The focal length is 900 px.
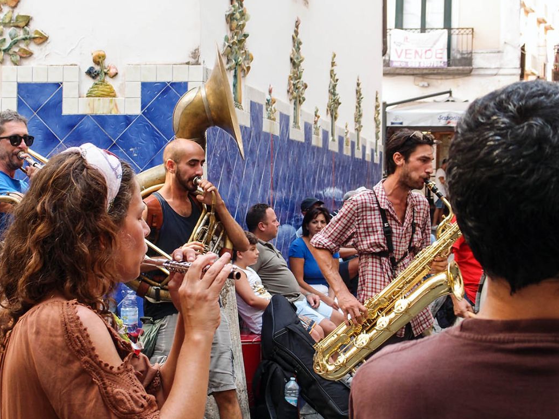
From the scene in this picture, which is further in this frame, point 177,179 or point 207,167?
point 207,167

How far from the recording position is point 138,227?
2059 millimetres

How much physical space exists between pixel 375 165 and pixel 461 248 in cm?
995

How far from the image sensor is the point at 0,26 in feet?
20.5

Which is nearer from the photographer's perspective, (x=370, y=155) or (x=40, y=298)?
(x=40, y=298)

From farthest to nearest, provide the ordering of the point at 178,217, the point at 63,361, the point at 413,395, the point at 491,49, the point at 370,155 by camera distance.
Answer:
the point at 491,49 → the point at 370,155 → the point at 178,217 → the point at 63,361 → the point at 413,395

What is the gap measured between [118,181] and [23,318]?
1.20ft

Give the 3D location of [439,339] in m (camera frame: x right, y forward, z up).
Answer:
(0.23, 1.30, -0.19)

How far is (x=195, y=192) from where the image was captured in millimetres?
4804

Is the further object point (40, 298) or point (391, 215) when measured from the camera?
point (391, 215)

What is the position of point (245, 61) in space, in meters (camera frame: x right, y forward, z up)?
(-0.27, 7.19, 1.18)

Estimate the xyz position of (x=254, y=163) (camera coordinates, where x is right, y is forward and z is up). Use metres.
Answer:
(-0.21, 7.53, 0.38)

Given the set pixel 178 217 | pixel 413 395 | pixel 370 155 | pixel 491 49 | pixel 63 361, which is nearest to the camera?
pixel 413 395

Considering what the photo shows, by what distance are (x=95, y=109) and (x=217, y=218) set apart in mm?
1757

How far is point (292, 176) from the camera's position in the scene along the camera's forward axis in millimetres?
9217

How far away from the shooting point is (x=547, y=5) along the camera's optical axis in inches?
1282

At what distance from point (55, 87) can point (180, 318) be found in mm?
4442

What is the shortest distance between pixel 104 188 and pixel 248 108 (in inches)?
214

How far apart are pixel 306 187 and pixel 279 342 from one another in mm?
4125

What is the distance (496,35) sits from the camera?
24.3 m

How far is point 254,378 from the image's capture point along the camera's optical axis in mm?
6079

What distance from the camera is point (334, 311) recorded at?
25.1ft

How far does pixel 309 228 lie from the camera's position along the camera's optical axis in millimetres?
8372
